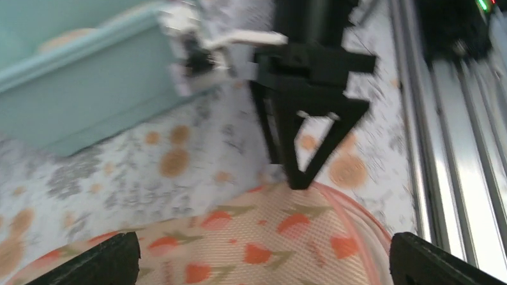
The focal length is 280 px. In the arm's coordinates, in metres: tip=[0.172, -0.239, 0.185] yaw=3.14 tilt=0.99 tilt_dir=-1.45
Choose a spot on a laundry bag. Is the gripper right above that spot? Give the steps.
Laundry bag: pixel (286, 245)
Spot straight below the gripper: (296, 282)
Offset right in the image ~ -0.007 m
Offset up in the image ~ 0.029 m
Image right, in the arm's axes = (cos(yaw), sin(yaw)) = (cos(3.14), sin(3.14)) = (-1.000, 0.002)
Image up, in the arm's axes = (-sin(yaw), cos(yaw)) = (-0.002, -1.000)
Move = offset right * image right + offset up * image up = -0.007 * (-1.000, 0.002) + 0.029 * (-0.002, -1.000) = (0.007, -0.029) m
Goal = tip + move = (0.172, -0.239) + (0.007, -0.029) = (0.179, -0.268) m
Distance to move = sqrt(0.007**2 + (-0.029)**2) = 0.030 m
Lined up (within 0.02 m)? 0.030 >= 0.02, so no
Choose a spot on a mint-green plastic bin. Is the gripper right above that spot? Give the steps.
Mint-green plastic bin: pixel (70, 94)
Spot straight below the gripper: (296, 282)
Offset right in the image ~ -0.218 m
Offset up in the image ~ 0.176 m
Image right, in the arm's axes = (cos(yaw), sin(yaw)) = (cos(3.14), sin(3.14)) = (-1.000, 0.002)
Image up, in the arm's axes = (-sin(yaw), cos(yaw)) = (-0.002, -1.000)
Move = offset right * image right + offset up * image up = -0.218 * (-1.000, 0.002) + 0.176 * (-0.002, -1.000) = (0.218, -0.176) m
Goal = tip + move = (0.172, -0.239) + (0.218, -0.176) = (0.390, -0.415) m
Distance to move = sqrt(0.218**2 + (-0.176)**2) = 0.280 m
Lined up (within 0.02 m)? 0.280 >= 0.02, so no
